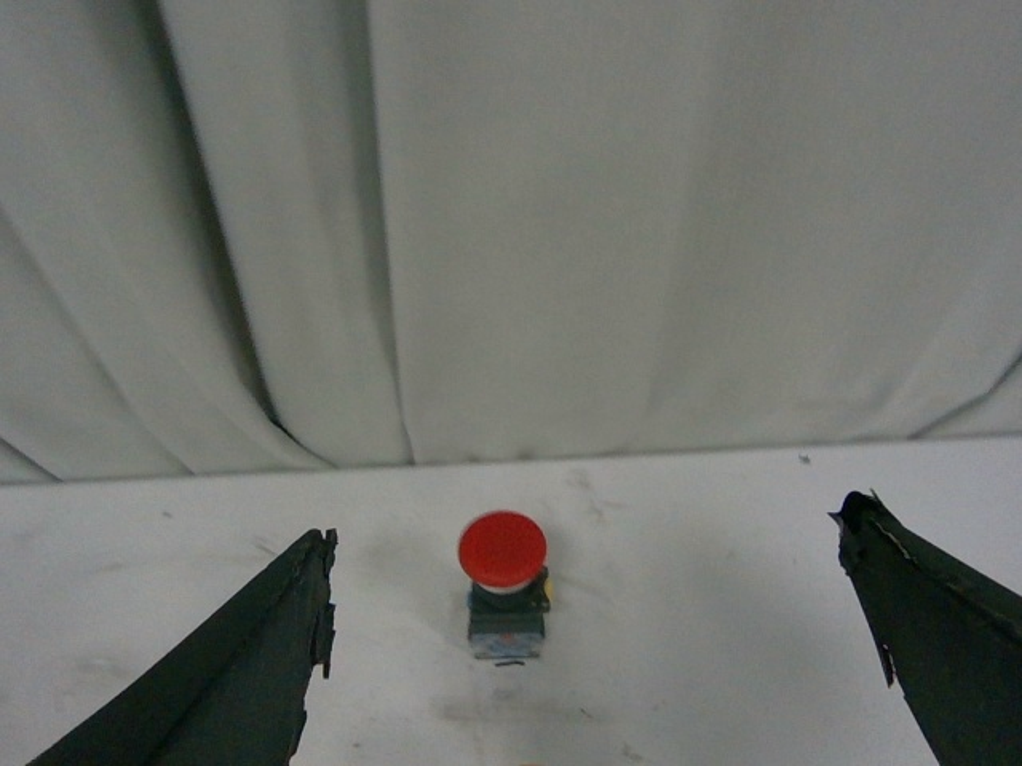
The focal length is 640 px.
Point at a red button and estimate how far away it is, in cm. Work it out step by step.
Pixel: (503, 583)
Opposite edges: (459, 552), (546, 552)
Span in the image = 546 - 459 = 87 px
Real span: about 3.7 cm
Distance from the camera = focal length * real span / span in the image = 640 * 3.7 / 87 = 27.2 cm
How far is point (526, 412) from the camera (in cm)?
35.9
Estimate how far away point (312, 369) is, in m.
0.318
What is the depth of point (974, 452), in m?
0.402
